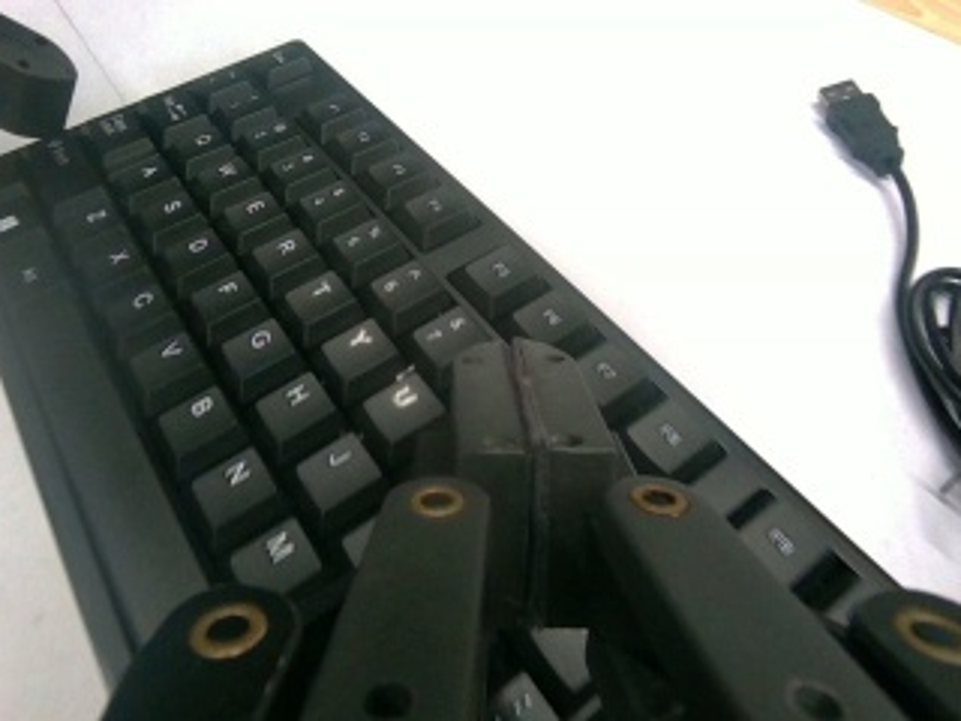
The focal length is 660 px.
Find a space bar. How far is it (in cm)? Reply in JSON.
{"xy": [142, 551], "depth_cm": 12.6}
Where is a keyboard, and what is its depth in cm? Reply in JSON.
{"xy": [241, 268], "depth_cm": 17.3}
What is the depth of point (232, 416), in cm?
14.2
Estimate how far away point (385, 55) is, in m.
0.26
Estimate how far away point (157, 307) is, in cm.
16.0
